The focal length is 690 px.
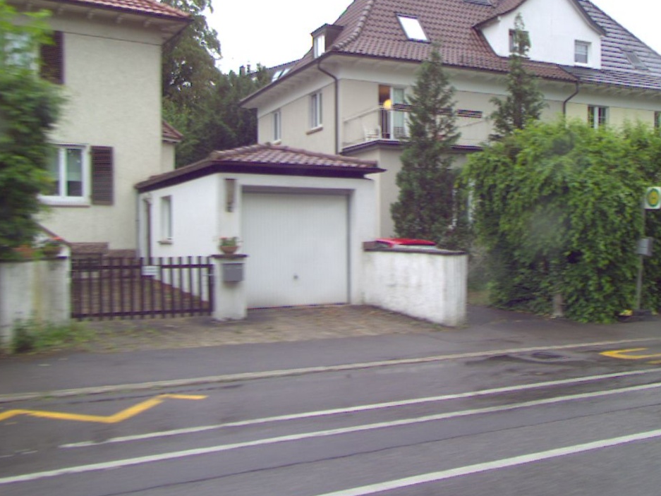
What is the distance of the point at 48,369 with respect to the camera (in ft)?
25.7

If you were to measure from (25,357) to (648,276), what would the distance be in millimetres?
11527

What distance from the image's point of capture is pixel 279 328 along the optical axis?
11.1 metres

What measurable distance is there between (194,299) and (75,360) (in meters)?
5.97

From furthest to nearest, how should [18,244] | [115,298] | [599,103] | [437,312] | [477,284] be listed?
[599,103] → [477,284] → [115,298] → [437,312] → [18,244]

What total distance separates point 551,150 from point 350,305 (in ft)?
16.4

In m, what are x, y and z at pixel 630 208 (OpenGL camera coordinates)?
(5.81, 0.73, -13.49)

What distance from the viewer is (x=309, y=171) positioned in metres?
14.2

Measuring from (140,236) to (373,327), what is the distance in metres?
9.67

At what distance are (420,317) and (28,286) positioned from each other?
6590mm

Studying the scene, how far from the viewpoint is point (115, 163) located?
18.9 metres

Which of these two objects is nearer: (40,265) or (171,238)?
(40,265)

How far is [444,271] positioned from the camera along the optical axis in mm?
12251

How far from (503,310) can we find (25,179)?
897 cm

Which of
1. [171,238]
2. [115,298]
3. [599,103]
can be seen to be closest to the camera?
[115,298]

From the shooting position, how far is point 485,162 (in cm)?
1468

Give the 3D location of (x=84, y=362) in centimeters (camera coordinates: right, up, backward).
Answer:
(-289, -129, -817)

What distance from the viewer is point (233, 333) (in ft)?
34.3

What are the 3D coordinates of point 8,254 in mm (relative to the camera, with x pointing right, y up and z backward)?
(-3970, -70, -8548)

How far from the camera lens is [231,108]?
1289 inches

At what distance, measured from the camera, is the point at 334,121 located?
22507 mm

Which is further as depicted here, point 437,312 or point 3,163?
point 437,312
